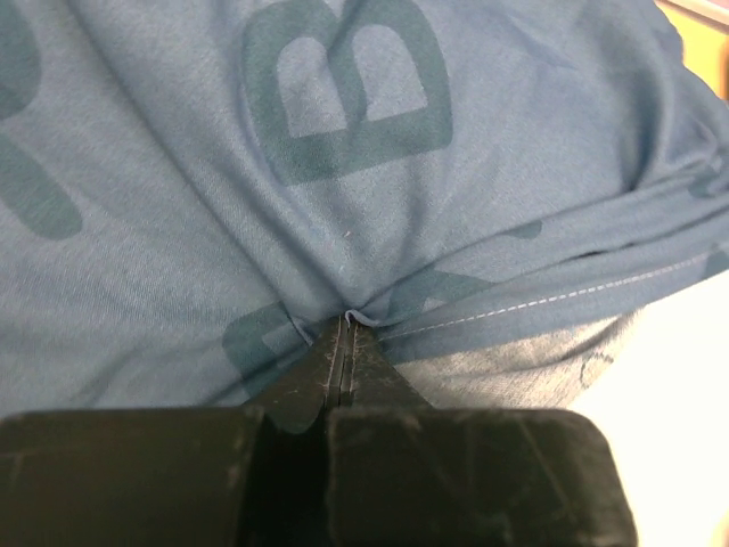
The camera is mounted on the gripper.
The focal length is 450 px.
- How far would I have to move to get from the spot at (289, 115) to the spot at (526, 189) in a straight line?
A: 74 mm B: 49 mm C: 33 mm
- A
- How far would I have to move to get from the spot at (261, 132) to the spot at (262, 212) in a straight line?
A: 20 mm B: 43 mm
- A
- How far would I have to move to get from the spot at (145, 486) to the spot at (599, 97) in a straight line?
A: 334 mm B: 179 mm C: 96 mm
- B
